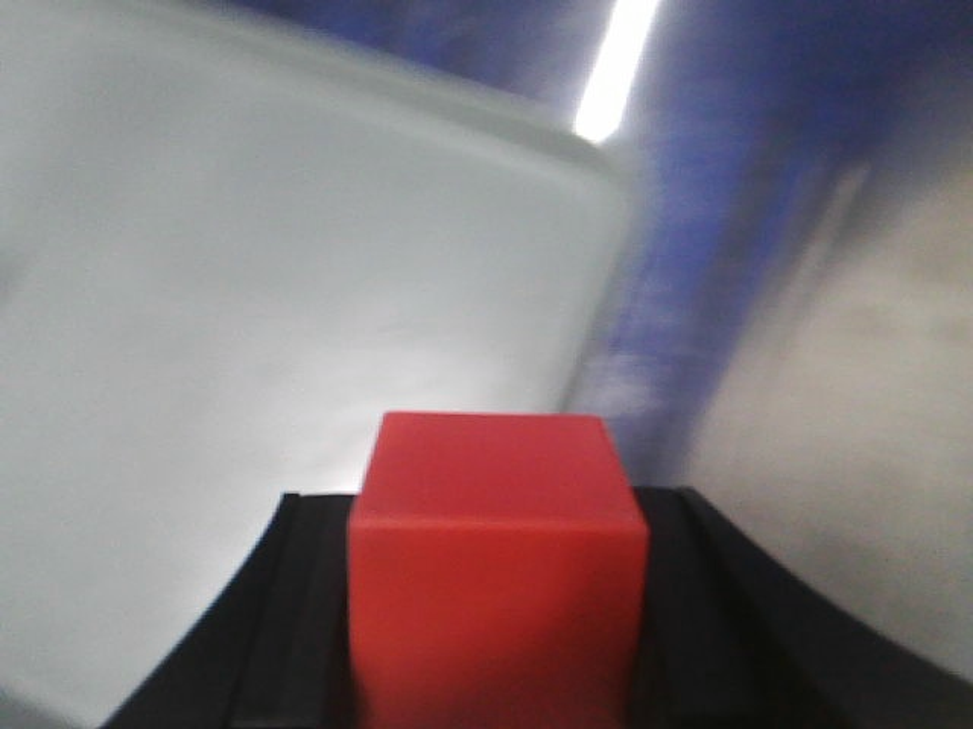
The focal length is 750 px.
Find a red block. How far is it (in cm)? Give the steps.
Position in the image: (497, 532)
Edge pixels: (350, 571), (643, 571)
Apparent size = 643 - 350 = 293 px
Physical size ~ 3.2 cm
Distance from the camera = focal length * physical size / apparent size = 750 * 3.2 / 293 = 8.2 cm
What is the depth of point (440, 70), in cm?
29.4
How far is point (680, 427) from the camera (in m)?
0.253
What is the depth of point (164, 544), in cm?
24.4
